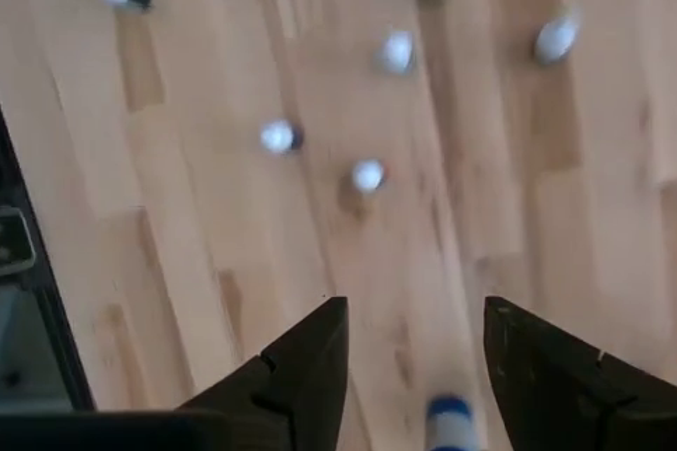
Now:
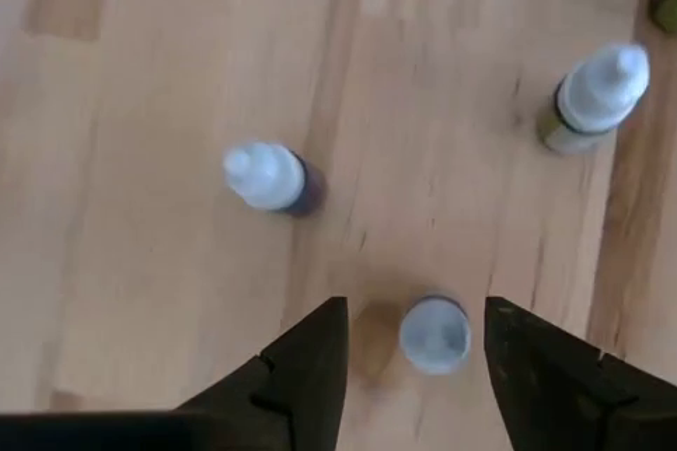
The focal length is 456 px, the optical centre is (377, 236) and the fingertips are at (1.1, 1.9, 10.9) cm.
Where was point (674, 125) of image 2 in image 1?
[448, 45]
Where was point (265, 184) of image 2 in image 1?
[277, 141]
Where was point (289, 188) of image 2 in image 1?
[287, 139]
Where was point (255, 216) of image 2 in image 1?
[275, 158]
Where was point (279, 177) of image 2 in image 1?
[282, 136]
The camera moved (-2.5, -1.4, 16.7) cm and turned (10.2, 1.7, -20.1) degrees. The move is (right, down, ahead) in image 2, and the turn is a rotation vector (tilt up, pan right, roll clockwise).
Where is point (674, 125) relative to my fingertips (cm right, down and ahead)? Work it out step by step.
Match in image 1: (448, 45)
Lens distortion: small
Without the rotation = (448, 45) rotated by (-10.2, -1.7, 20.1) degrees = (475, 165)
Disparity in x = 475 - 674 = -199 px
Pixels from centre = 475 - 377 = 98 px
Depth = (focal length · move right - pixels from centre · move ahead) / disparity = (456 · (-2.5) - 98 · 16.7) / (-199) = (-1140 - 1636.6) / (-199) = -2776.6 / (-199) = 14.0 cm
Right of the camera = (x - centre x) · depth / focal length = (674 - 377) · 14.0 / 456 = 9.1 cm
Down from the camera = (y - centre y) · depth / focal length = (125 - 236) · 14.0 / 456 = -3.4 cm
Offset = (right, down, depth) - fingertips = (9.1, -3.4, 14.0) - (1.1, 1.9, 10.9) = (8.0, -5.3, 3.1) cm
If I closed now, would that point be between the fingertips? no
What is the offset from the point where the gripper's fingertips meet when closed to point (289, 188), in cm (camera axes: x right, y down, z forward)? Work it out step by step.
Match in image 1: (287, 139)
Lens distortion: small, but there's too little parallax to triangulate reliably
Estimated depth ≈ 12.0 cm
Right of the camera = (x - centre x) · depth / focal length = (289 - 377) · 12.0 / 456 = -2.3 cm
Down from the camera = (y - centre y) · depth / focal length = (188 - 236) · 12.0 / 456 = -1.3 cm
Offset = (right, down, depth) - fingertips = (-2.3, -1.3, 12.0) - (1.1, 1.9, 10.9) = (-3.4, -3.2, 1.1) cm
If I closed now, would that point be between the fingertips? no
